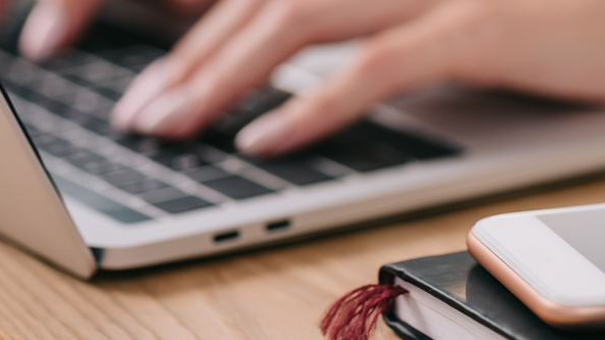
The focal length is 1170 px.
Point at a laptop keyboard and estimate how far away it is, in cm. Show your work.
Position in the image: (173, 167)
Edges: (17, 110), (459, 151)
Size in the image = sqrt((459 - 17)^2 + (151 - 110)^2) = 444 px
Real size ≈ 12.5 cm
Distance = focal length * real size / size in the image = 1170 * 12.5 / 444 = 32.9 cm
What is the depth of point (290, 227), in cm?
28.4
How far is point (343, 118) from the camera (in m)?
0.344
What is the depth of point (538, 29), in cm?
38.3
